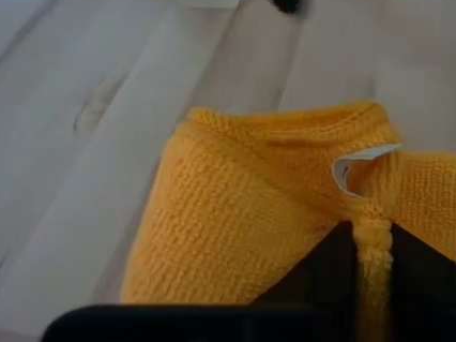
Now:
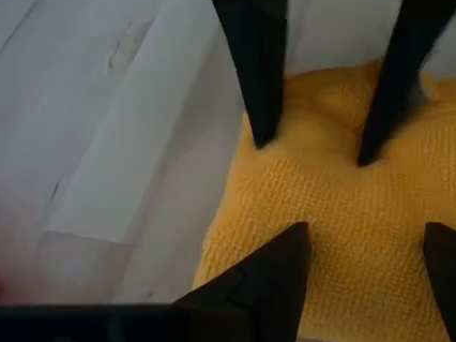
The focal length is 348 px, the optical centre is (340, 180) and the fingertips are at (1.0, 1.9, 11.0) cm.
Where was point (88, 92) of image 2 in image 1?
[48, 153]
